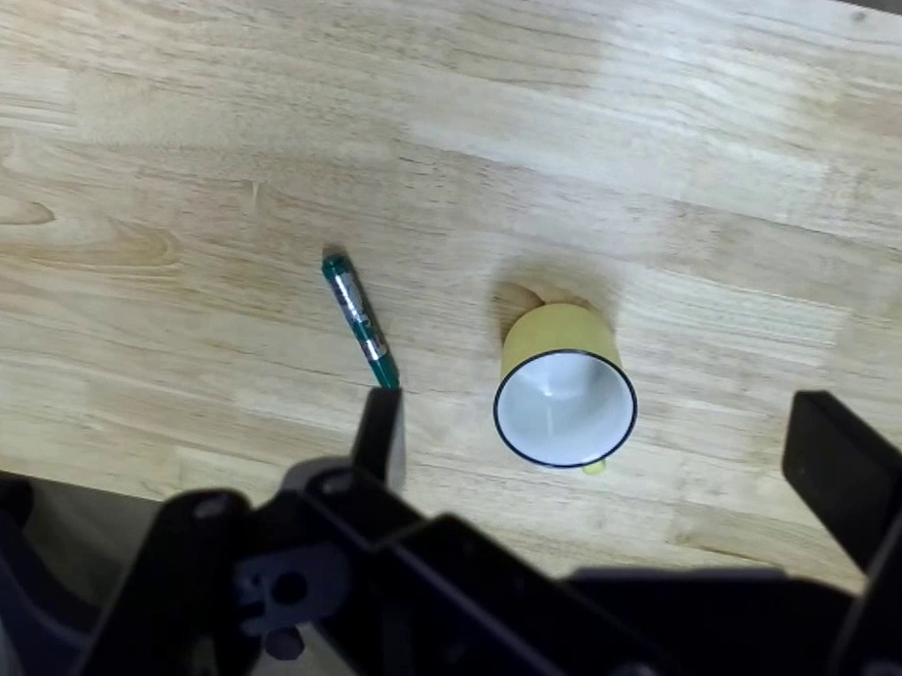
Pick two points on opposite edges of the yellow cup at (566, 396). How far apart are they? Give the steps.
Actual size: about 11.4 cm
Endpoints: (555, 466), (582, 308)
Size in the image = sqrt((582 - 555)^2 + (466 - 308)^2) = 160 px
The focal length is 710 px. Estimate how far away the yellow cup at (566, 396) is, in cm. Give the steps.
Depth = focal length * actual size / size in the image = 710 * 11.4 / 160 = 50.6 cm
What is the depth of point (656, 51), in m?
0.449
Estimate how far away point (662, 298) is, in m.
0.529
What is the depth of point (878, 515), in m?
0.127
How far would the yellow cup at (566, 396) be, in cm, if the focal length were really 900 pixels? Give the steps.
Depth = focal length * actual size / size in the image = 900 * 11.4 / 160 = 64.1 cm
